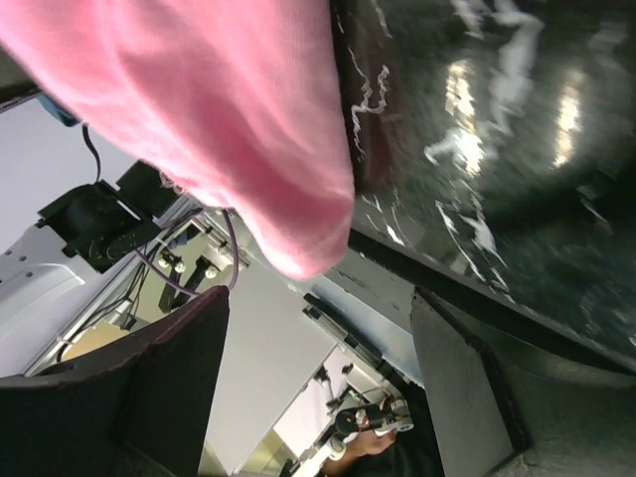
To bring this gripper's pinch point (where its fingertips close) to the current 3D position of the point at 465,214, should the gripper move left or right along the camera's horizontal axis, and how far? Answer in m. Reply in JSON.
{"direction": "right", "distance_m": 0.046}

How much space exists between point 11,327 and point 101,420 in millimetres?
424

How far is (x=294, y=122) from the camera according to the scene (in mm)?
108

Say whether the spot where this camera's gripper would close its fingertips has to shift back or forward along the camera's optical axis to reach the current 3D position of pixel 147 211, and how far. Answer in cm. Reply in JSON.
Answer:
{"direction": "forward", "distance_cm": 28.7}

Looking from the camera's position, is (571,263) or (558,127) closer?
(558,127)

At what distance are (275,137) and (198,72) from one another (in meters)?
0.03

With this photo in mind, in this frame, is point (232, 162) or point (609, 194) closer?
point (609, 194)

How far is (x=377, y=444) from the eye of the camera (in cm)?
85.2

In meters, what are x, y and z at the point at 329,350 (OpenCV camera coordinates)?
(0.044, 0.644, 2.331)

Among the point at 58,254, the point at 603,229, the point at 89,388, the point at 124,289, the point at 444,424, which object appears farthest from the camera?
the point at 124,289

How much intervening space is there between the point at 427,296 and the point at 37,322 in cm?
83.3

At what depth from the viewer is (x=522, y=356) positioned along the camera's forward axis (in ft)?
0.26

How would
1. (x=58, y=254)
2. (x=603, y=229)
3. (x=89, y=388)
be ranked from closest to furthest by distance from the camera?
(x=89, y=388)
(x=603, y=229)
(x=58, y=254)

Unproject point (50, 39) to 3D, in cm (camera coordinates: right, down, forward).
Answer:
(-6.9, -5.1, 9.7)

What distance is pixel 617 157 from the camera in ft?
0.22

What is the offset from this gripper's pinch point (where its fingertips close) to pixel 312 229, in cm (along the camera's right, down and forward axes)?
(-0.2, -2.4, -0.8)

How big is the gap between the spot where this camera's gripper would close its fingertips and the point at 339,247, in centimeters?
2.1

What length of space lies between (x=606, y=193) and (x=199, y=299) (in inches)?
4.41

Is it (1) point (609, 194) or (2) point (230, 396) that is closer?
(1) point (609, 194)

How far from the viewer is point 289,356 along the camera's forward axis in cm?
224.0

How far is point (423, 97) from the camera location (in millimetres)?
89

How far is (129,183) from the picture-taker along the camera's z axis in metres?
0.43

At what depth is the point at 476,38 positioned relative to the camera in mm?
67

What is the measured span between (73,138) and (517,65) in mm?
750

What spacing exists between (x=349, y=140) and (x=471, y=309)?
10.8 centimetres

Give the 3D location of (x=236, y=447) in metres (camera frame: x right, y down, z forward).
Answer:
(-0.466, 1.110, 2.093)

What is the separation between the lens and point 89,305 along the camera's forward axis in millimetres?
774
